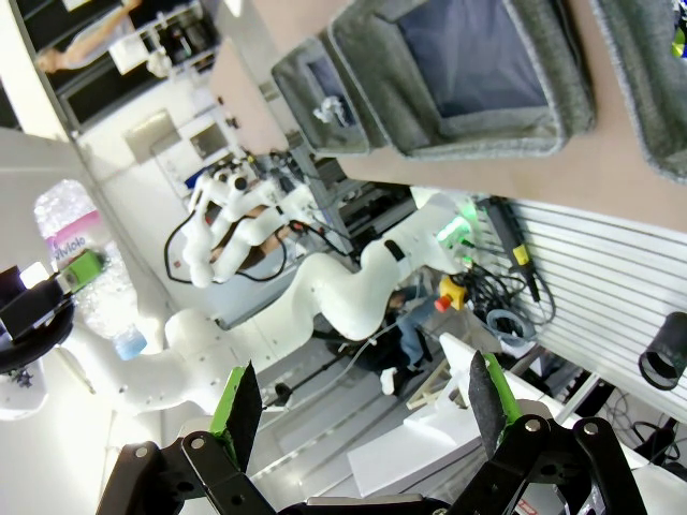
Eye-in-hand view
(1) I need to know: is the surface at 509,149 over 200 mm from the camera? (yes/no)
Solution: yes
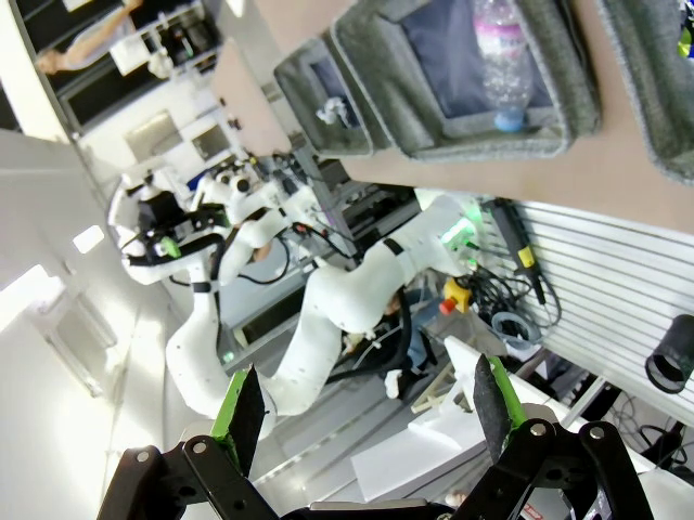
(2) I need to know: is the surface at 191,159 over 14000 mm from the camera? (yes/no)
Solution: no
